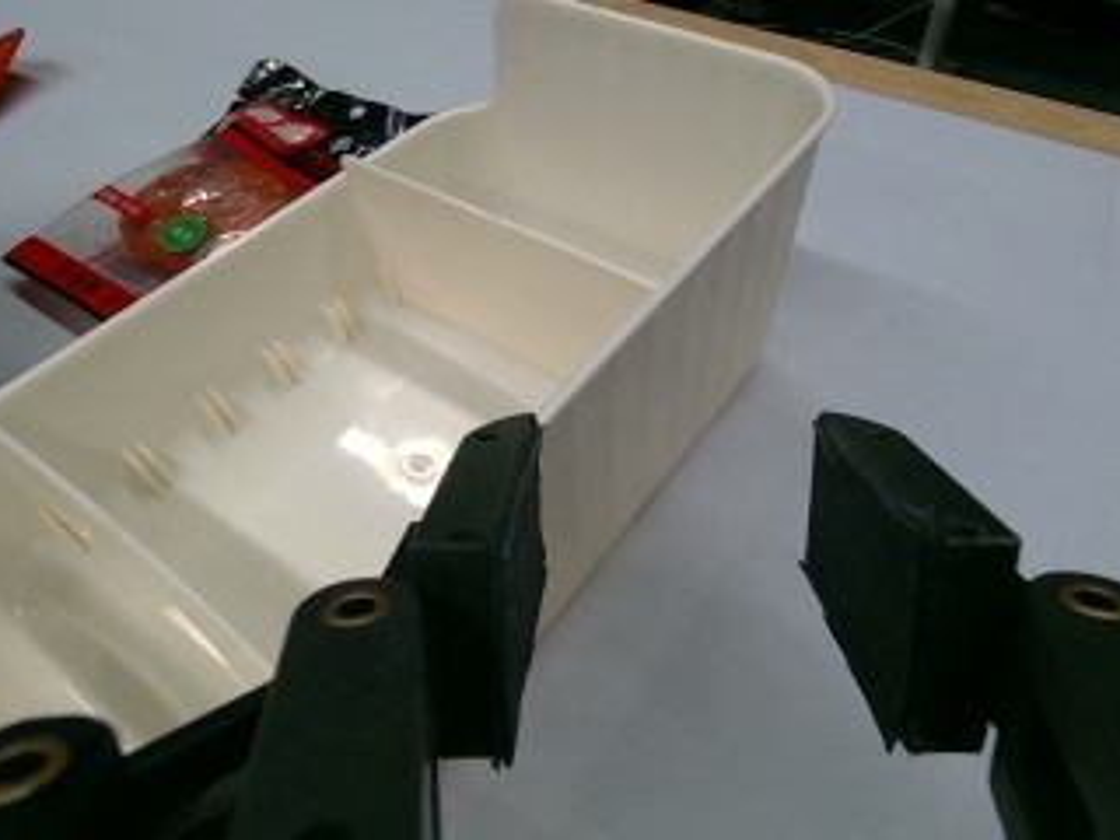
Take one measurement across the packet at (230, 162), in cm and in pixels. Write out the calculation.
Actual span ~ 15.1 cm
Opposite edges: (44, 283), (338, 92)
Span in pixels = sqrt((338 - 44)**2 + (283 - 92)**2) = 351 px
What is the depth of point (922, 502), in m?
0.08
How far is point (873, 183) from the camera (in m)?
0.32
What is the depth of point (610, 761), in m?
0.18
